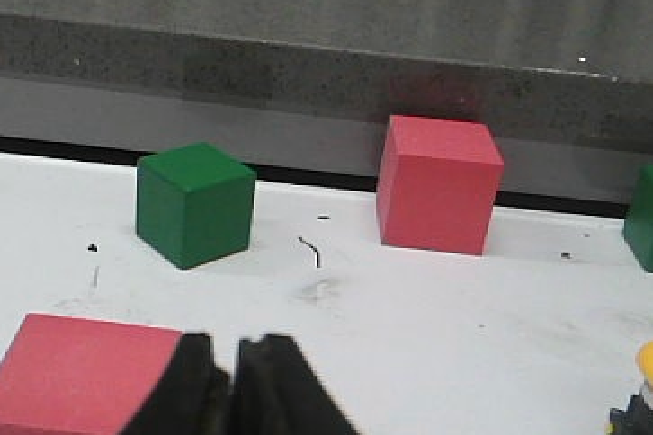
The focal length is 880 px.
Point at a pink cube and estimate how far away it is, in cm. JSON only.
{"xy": [443, 166], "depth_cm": 49.4}
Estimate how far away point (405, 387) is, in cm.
40.5
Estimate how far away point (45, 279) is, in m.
0.457
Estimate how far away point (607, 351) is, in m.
0.446
